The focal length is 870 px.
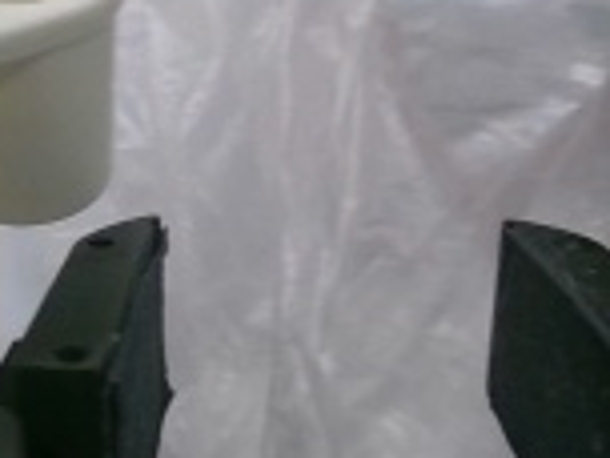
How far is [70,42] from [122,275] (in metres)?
0.023

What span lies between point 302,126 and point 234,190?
0.024 meters

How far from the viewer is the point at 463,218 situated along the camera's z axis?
17.7cm

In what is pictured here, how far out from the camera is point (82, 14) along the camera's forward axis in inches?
2.98

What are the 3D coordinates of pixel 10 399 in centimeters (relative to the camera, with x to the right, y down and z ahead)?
(-2.5, 1.4, 7.1)

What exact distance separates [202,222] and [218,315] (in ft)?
0.076

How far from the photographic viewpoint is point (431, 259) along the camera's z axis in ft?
0.549

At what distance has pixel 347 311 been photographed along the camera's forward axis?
0.513ft

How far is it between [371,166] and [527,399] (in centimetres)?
9.6

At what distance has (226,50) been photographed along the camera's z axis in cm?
20.4

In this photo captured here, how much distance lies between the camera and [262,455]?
0.136 meters

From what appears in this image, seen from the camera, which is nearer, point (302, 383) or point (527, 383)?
point (527, 383)

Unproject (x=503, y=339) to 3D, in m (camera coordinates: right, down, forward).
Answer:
(0.022, 0.013, 0.100)

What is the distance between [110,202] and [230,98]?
39 millimetres

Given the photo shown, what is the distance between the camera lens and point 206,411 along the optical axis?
0.458ft

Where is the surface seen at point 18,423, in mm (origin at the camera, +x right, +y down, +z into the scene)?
(-23, 16, 67)

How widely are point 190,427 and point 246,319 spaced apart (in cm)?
2.4

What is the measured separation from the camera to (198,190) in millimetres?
175

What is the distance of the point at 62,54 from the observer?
0.250 feet
